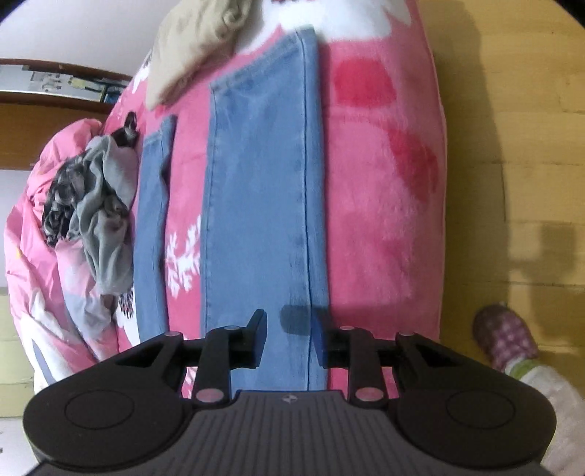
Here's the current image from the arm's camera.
Depth reading at the crumpled grey garment at (106,220)? Give it in centimeters. Return JSON. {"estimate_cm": 38.3}
From the camera, how far is the surface at (509,167)? Give it in centimeters. Return JSON. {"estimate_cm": 42.4}
Need depth of the yellow wooden floor at (512,147) from the camera. Give it in centimeters. Return JSON. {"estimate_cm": 41.2}
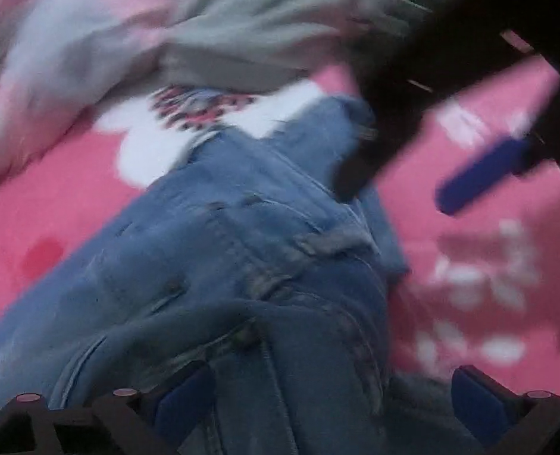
Depth reading at the surface at (260,8)? Give it in centimeters. Return JSON. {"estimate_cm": 35.8}
From the camera, how far is the surface at (155,173)? Give it in centimeters. Return JSON. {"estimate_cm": 33.8}
Need depth of the surface at (272,209) from the camera. Give it in centimeters. Return JSON. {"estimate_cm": 22.3}
